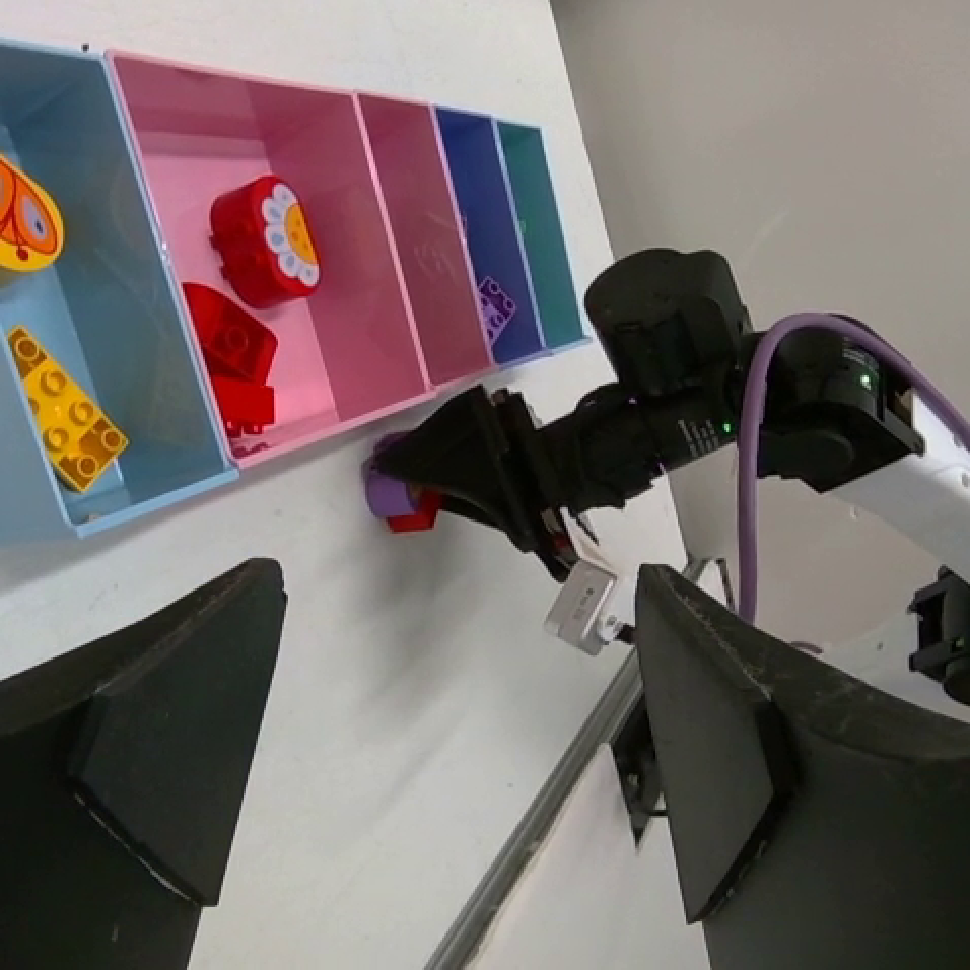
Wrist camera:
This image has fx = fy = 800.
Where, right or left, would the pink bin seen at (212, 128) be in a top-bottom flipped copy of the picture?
Left
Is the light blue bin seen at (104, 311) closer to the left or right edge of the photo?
Left
